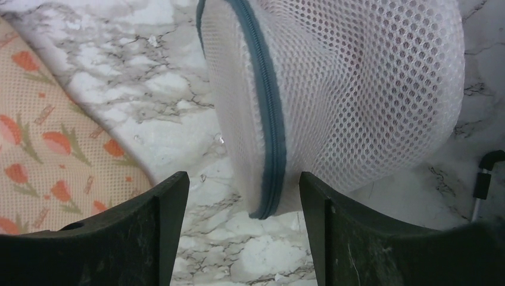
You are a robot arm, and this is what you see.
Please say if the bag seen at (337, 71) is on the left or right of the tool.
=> right
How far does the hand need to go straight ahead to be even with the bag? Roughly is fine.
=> 4 cm
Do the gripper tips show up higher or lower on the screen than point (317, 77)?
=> lower
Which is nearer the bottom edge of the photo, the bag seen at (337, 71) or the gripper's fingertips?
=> the gripper's fingertips
